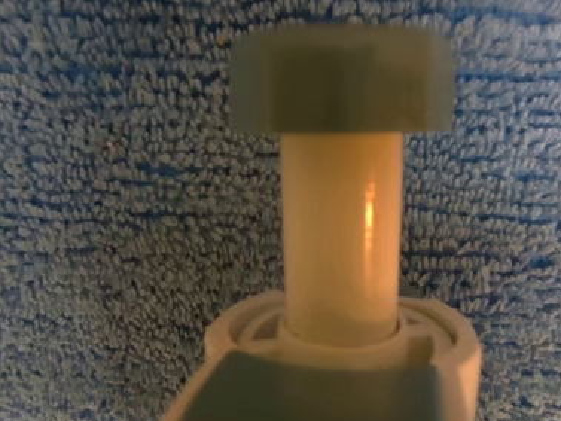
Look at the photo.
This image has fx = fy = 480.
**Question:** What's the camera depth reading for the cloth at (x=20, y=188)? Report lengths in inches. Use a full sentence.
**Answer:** The camera sees the cloth at (x=20, y=188) at a depth of 3.4 in.

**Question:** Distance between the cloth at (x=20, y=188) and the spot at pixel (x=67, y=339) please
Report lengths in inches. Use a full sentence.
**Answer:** The distance from the cloth at (x=20, y=188) to the spot at pixel (x=67, y=339) is 1.2 in.

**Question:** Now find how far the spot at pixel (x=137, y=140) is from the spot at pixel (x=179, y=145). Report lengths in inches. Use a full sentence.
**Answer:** The 3D distance between the spot at pixel (x=179, y=145) and the spot at pixel (x=137, y=140) comes to 0.3 in.

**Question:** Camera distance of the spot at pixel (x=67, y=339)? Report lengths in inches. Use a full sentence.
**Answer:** The camera sees the spot at pixel (x=67, y=339) at a depth of 3.8 in.

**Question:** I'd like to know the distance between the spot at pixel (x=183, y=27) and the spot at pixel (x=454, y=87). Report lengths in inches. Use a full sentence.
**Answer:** The 3D distance between the spot at pixel (x=183, y=27) and the spot at pixel (x=454, y=87) comes to 1.6 in.

